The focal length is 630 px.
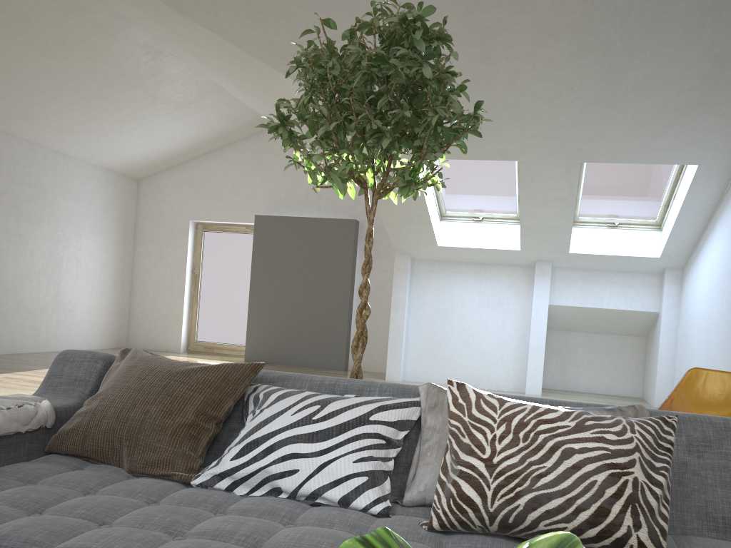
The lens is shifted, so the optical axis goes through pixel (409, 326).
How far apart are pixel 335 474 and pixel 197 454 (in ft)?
1.42

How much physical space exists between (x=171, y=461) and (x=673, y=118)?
16.7 feet

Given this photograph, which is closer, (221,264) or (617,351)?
(617,351)

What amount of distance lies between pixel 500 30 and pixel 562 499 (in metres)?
4.29

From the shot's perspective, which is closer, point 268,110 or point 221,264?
point 268,110

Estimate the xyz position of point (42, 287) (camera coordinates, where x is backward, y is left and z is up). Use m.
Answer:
(-8.63, 5.00, 0.54)

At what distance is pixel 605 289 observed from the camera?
26.4 ft

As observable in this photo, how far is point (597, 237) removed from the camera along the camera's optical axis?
7.71 meters

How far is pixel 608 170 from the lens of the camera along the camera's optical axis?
6.75 m

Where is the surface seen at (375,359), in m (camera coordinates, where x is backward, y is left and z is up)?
(-9.58, 0.51, -0.51)

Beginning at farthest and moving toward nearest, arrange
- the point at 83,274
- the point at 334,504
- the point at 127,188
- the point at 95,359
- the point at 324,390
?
the point at 127,188, the point at 83,274, the point at 95,359, the point at 324,390, the point at 334,504

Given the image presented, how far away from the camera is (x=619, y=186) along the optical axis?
700cm

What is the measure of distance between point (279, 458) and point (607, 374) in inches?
311

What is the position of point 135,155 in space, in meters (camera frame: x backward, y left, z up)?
(-9.50, 4.11, 2.57)

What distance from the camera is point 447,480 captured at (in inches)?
58.7

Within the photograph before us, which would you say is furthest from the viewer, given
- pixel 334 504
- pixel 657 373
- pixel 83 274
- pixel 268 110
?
pixel 83 274

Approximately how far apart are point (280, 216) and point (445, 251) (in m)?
2.83

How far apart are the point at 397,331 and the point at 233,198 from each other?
147 inches

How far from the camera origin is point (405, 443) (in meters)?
1.80

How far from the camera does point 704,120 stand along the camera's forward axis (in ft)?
17.4

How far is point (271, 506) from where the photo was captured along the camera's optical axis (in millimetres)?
1518

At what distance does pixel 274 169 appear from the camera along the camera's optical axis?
32.6 feet

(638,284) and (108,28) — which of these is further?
(638,284)
